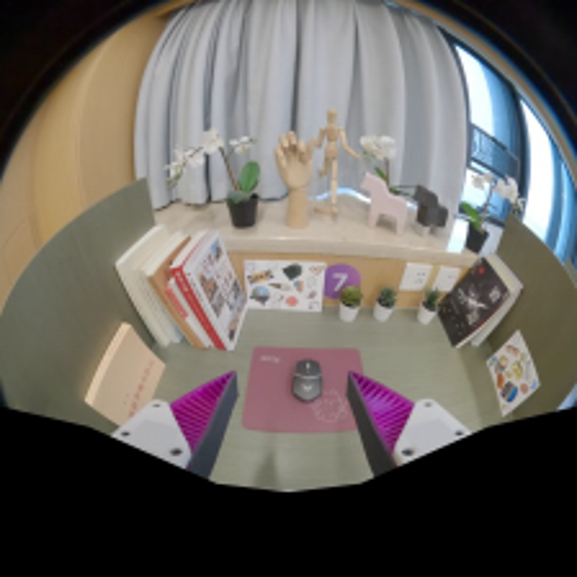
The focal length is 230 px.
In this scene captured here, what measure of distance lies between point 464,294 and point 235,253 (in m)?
0.687

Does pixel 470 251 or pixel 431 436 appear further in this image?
pixel 470 251

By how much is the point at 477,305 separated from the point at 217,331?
2.324ft

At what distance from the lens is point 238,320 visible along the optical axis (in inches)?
22.79

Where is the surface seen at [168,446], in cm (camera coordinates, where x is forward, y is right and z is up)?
(6.2, -4.8, -6.3)

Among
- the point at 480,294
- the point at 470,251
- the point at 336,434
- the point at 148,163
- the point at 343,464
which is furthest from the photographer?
the point at 148,163

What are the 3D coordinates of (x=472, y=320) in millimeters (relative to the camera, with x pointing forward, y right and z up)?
(476, 526, -94)

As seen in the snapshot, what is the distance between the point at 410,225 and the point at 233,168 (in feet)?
2.266

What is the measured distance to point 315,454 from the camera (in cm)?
33.8

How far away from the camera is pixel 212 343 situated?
53.2 centimetres

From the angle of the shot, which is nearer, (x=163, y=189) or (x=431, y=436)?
(x=431, y=436)

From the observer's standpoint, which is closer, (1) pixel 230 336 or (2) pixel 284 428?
(2) pixel 284 428

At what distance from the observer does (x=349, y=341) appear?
1.832ft

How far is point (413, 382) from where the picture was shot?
17.69 inches

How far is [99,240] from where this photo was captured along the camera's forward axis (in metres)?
0.314

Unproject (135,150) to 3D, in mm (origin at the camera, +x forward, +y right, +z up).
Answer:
(600, -613, 546)

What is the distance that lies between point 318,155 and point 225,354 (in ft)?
2.348

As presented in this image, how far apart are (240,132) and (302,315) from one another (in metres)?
0.747

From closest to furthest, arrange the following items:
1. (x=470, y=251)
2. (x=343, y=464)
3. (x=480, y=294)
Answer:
(x=343, y=464) < (x=480, y=294) < (x=470, y=251)

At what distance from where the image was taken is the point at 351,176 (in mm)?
858

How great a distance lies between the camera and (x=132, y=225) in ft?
1.354

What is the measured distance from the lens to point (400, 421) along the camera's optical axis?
3.37 inches

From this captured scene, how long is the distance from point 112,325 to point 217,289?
263 millimetres
